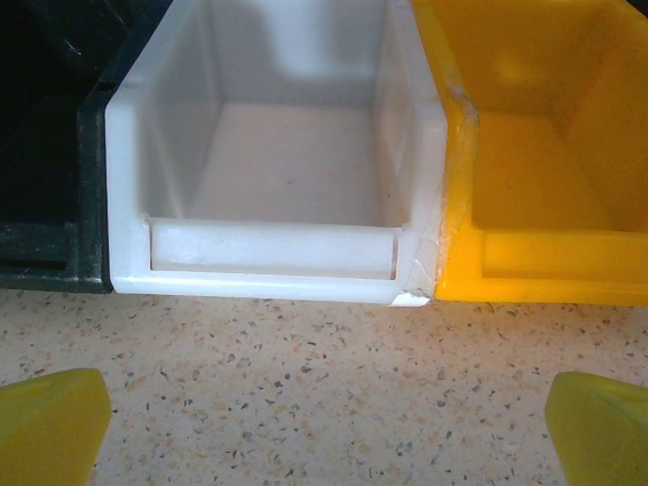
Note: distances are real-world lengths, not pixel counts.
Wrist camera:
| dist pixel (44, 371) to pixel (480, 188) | 8.9 inches |
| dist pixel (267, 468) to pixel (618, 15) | 10.9 inches |
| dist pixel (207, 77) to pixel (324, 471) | 8.3 inches |
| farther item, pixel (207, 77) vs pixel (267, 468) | pixel (207, 77) |
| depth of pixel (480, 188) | 9.8 inches |
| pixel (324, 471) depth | 6.0 inches |
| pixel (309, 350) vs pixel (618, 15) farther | pixel (618, 15) |
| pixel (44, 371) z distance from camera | 6.8 inches |
